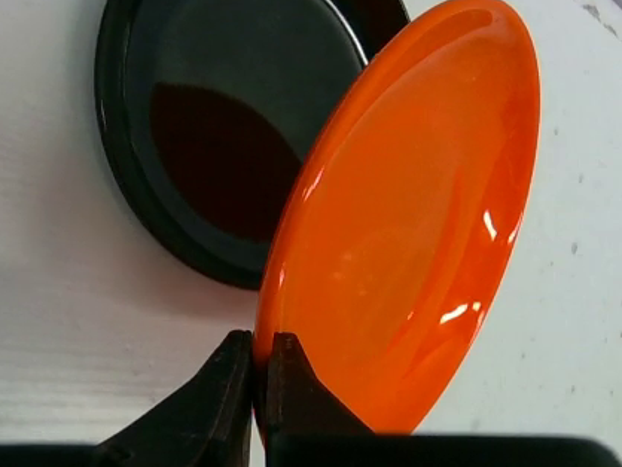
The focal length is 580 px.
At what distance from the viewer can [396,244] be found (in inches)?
7.37

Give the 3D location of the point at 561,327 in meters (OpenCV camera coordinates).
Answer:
(0.171, 0.065, 0.399)

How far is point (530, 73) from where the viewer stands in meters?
0.194

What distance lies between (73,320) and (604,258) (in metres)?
0.367

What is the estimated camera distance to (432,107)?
0.583ft

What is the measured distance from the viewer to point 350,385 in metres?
0.183

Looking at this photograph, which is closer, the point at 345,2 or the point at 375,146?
the point at 375,146

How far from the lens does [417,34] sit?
15.1 cm

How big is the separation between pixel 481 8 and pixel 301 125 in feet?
0.321

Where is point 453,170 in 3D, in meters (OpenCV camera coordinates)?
(0.047, -0.021, 0.198)

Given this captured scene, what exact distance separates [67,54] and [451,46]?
0.126 meters

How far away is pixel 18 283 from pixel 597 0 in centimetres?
37.2

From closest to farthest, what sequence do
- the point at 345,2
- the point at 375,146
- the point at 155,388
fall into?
1. the point at 375,146
2. the point at 155,388
3. the point at 345,2

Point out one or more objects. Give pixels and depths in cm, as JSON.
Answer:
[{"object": "black plate", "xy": [219, 78], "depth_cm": 22.3}, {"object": "orange plate", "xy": [415, 211], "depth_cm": 19.0}]

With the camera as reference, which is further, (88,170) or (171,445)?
(88,170)

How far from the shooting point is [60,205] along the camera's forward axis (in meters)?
0.200

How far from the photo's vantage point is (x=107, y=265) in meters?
0.212

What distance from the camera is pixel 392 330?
199mm
